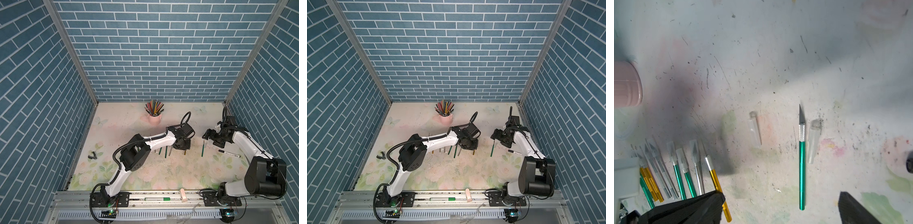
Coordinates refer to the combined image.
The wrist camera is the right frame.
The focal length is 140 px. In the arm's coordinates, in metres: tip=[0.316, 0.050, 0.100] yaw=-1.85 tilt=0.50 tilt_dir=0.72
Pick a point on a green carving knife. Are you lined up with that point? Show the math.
Green carving knife: pixel (801, 163)
Going straight down, the gripper lands at: (806, 150)
Error right in the picture ≈ -0.005 m
Error up in the picture ≈ -0.018 m
Picture right, in the arm's axes = (cos(yaw), sin(yaw)) = (cos(-1.85), sin(-1.85)) = (-0.276, -0.961)
Picture up, in the arm's axes = (-sin(yaw), cos(yaw)) = (0.961, -0.276)
Move = error right * picture right + error up * picture up = -0.005 * (-0.276, -0.961) + (-0.018) * (0.961, -0.276) = (-0.016, 0.010) m
Target = tip + move = (0.316, 0.050) + (-0.016, 0.010) = (0.300, 0.060) m
Distance to move = sqrt((-0.016)^2 + 0.010^2) = 0.019 m
Lined up (within 0.02 m)? 0.019 < 0.02, so yes
